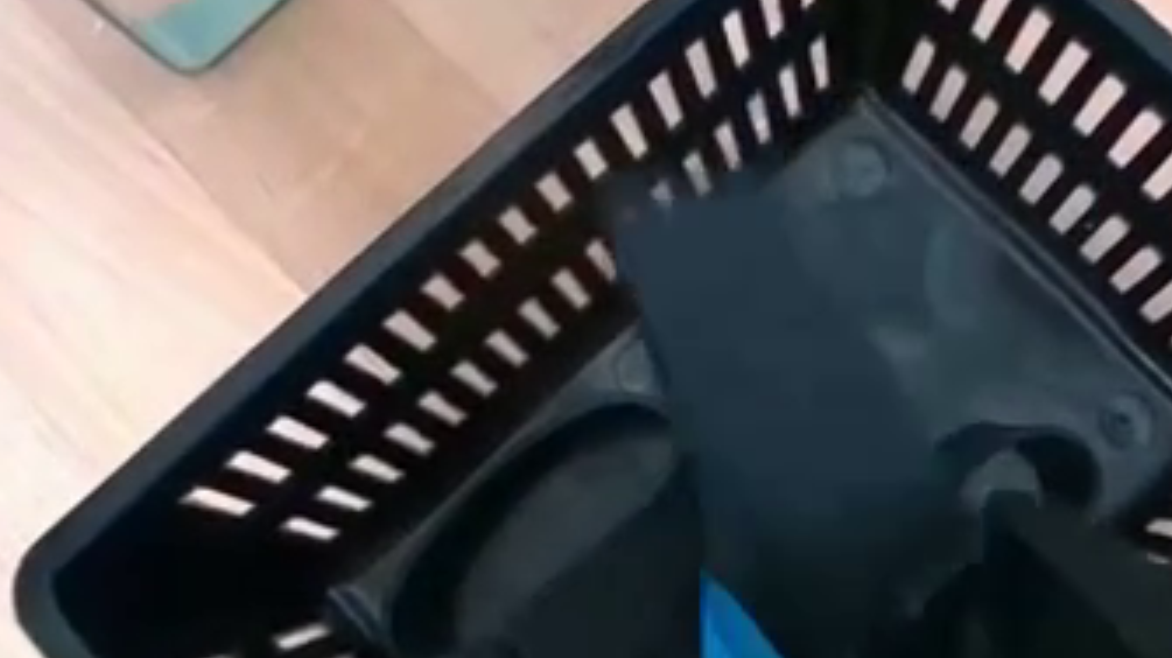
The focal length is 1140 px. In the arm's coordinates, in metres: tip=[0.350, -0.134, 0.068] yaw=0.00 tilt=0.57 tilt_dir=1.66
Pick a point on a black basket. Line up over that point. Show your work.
Black basket: pixel (890, 40)
Where the gripper would land: (843, 562)
Offset right in the picture: about 0.009 m
Offset up in the picture: about 0.083 m
Picture right, in the arm's axes = (cos(yaw), sin(yaw)) = (cos(0.00), sin(0.00)) = (1.000, 0.000)
Picture up, in the arm's axes = (-sin(yaw), cos(yaw)) = (0.000, 1.000)
Move = offset right * picture right + offset up * picture up = 0.009 * (1.000, 0.000) + 0.083 * (0.000, 1.000) = (0.009, 0.083) m
Target = tip + move = (0.350, -0.134) + (0.009, 0.083) = (0.359, -0.051) m
Distance to move = sqrt(0.009^2 + 0.083^2) = 0.083 m
Lined up before the move (within 0.02 m)? 0.083 >= 0.02, so no
